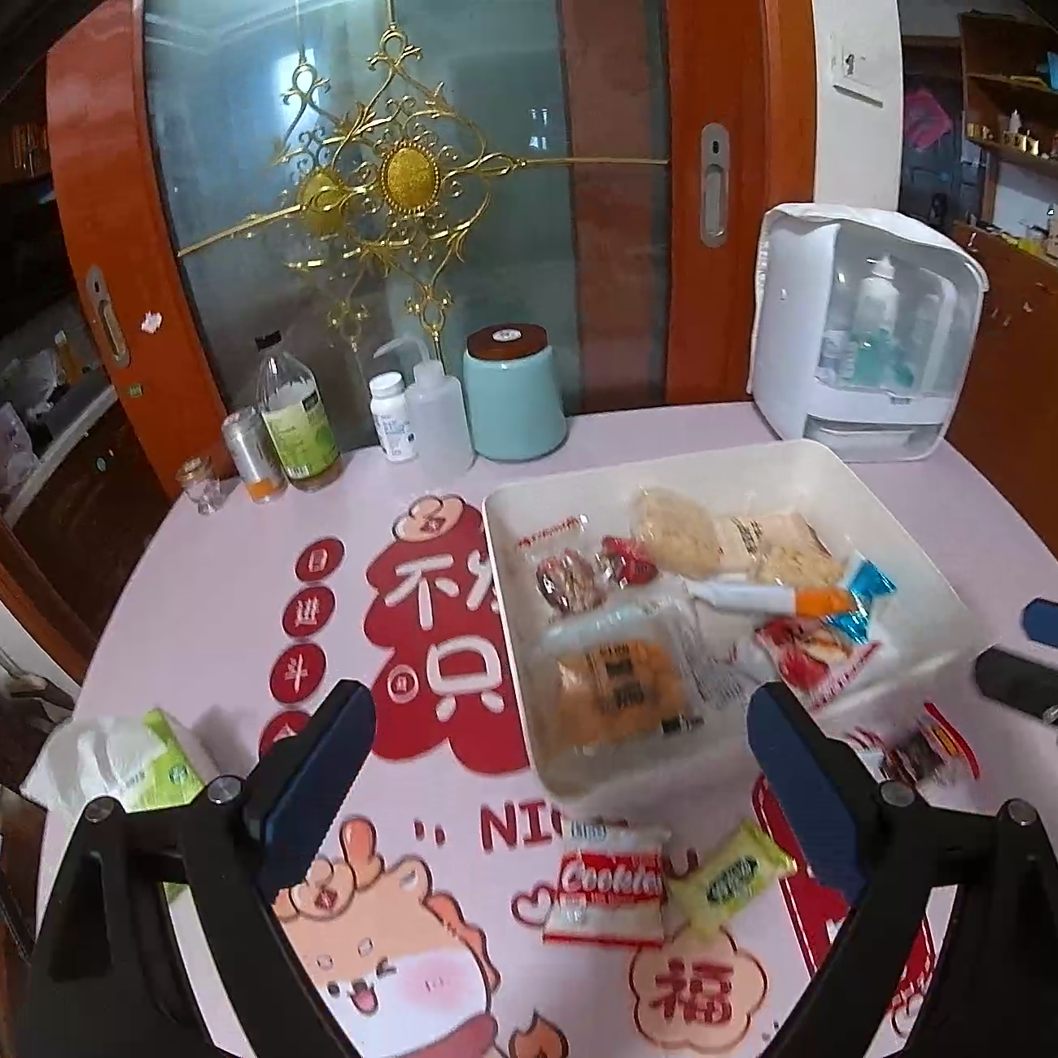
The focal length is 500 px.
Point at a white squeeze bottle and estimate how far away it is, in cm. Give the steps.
Position in the image: (435, 398)
Edges: (409, 414), (463, 404)
Size in pixels = √((463 - 409)² + (414 - 404)²) = 55 px
Actual size ≈ 5.8 cm
Distance from the camera = focal length · actual size / size in pixels = 500 · 5.8 / 55 = 52.7 cm
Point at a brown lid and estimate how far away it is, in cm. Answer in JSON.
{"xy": [502, 339], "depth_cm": 49.2}
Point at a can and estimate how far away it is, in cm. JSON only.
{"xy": [244, 431], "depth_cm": 48.4}
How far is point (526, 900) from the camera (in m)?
0.25
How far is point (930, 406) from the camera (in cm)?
45.1
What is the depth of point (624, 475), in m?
0.40
